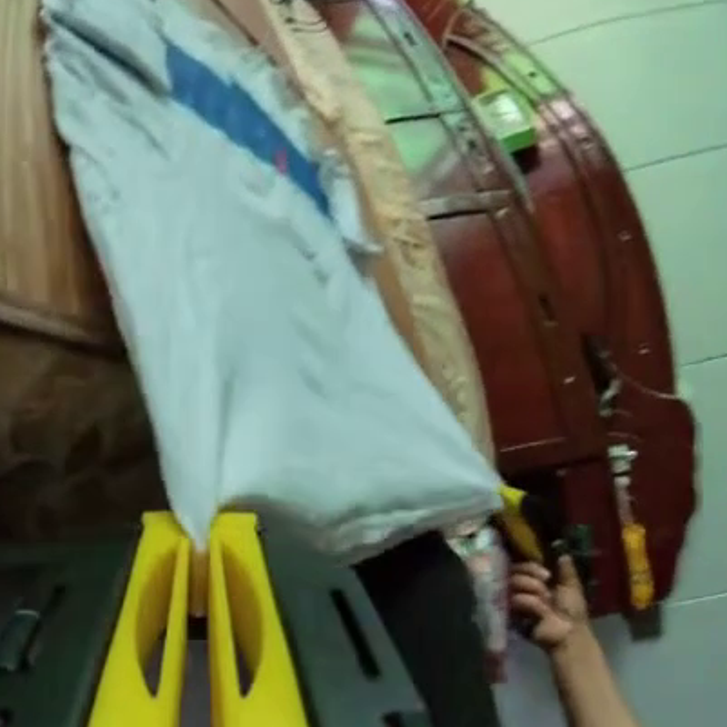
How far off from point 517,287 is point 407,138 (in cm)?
61.3

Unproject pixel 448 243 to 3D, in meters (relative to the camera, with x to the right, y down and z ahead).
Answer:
(0.263, -0.360, 1.584)

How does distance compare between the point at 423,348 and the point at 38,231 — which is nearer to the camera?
the point at 38,231

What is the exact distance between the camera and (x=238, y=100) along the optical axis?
73.2 cm

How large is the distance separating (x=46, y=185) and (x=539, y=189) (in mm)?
1752

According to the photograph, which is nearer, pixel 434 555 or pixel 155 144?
pixel 155 144

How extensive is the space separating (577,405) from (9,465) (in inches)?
56.91

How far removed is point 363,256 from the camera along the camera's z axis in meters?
0.971

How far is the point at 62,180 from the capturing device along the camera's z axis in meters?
0.300

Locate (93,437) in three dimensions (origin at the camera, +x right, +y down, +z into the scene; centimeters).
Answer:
(-16.5, 4.0, 28.3)

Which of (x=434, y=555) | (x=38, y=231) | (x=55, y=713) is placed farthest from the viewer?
(x=434, y=555)

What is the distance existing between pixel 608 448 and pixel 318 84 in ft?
4.228

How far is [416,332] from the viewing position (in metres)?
1.258

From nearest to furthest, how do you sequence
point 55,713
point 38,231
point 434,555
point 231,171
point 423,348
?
point 55,713, point 38,231, point 231,171, point 434,555, point 423,348

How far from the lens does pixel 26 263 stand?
0.782ft

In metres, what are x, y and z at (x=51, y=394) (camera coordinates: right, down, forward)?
(-0.169, 0.009, 0.247)

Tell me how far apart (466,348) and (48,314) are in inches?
49.74

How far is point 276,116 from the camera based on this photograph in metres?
0.896

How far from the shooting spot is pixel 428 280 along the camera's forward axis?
1.438 m

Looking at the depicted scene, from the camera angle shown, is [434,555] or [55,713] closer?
[55,713]

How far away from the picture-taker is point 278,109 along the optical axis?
939mm

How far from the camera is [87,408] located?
0.893 ft

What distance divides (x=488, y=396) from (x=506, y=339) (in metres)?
0.178
